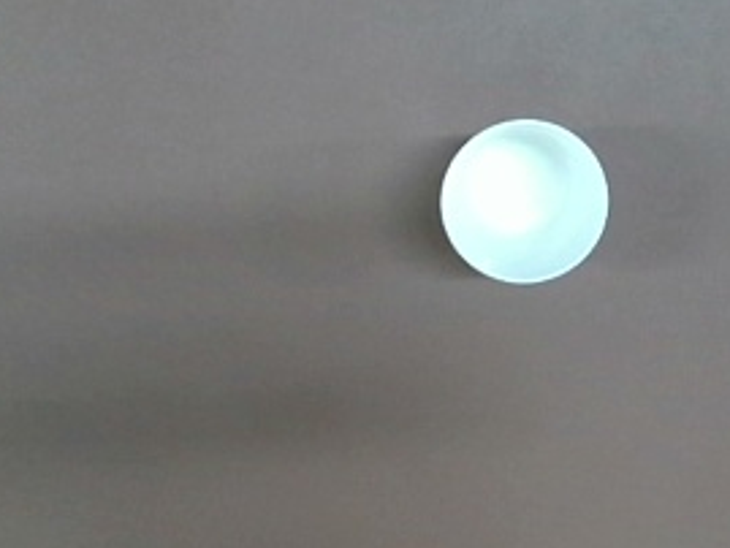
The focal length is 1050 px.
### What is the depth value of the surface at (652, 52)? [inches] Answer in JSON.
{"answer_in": 21.3}

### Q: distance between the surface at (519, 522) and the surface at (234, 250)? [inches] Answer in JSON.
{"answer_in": 8.7}

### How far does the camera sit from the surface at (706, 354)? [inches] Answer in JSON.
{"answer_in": 22.3}

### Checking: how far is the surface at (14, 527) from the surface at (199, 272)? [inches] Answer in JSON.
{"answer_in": 7.5}

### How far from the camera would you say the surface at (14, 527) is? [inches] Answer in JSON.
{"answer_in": 24.5}

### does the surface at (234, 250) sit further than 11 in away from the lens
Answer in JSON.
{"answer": true}

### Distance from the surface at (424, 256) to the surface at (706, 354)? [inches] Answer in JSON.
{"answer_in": 6.5}

